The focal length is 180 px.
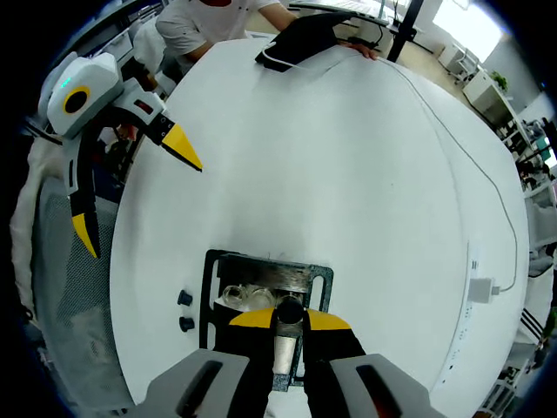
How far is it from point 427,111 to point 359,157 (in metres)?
0.248

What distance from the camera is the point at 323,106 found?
231mm

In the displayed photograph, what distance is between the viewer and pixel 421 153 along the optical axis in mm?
219

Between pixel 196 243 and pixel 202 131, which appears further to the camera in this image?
pixel 202 131

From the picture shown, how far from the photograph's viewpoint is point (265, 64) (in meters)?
0.248

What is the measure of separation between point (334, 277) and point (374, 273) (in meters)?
0.048

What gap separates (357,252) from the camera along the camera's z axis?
0.619 ft

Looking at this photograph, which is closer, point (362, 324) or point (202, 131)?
point (362, 324)

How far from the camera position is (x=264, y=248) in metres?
0.189

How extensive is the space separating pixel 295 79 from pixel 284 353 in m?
0.380

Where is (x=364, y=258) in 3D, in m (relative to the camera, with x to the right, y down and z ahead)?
(0.085, 0.041, 0.187)

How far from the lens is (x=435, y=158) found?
0.720 ft

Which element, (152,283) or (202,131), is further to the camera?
(202,131)

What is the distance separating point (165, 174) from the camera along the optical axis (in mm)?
207

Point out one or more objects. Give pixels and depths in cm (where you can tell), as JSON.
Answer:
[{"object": "dark vise", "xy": [212, 269]}, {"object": "dark rubber stopper", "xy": [289, 307], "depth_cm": 11.1}]

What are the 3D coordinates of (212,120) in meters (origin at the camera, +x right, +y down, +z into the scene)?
(-0.107, -0.146, 0.225)

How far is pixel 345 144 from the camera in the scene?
21.7 cm

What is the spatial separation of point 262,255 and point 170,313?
14.0cm
